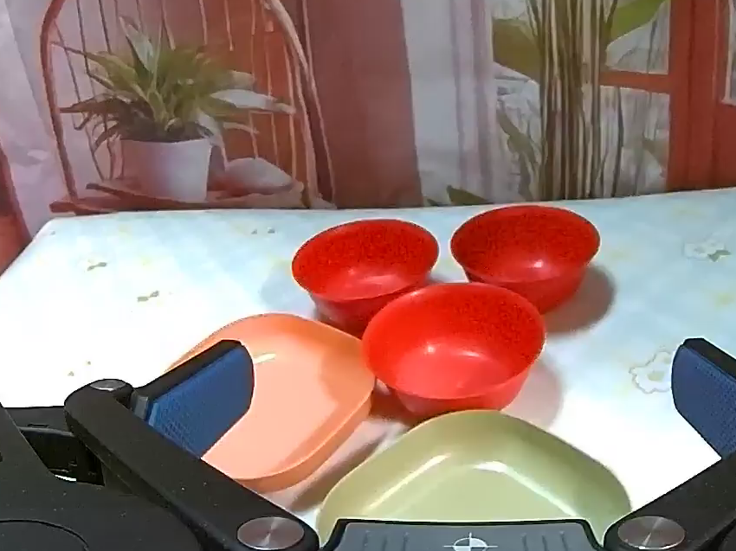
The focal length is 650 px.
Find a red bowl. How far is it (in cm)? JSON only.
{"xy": [456, 346], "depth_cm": 46.4}
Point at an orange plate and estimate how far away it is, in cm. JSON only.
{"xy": [312, 381], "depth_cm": 45.1}
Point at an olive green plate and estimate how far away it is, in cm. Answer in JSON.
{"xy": [475, 467], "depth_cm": 36.6}
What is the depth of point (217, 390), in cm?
11.0
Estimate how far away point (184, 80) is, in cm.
74.7
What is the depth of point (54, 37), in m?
0.735
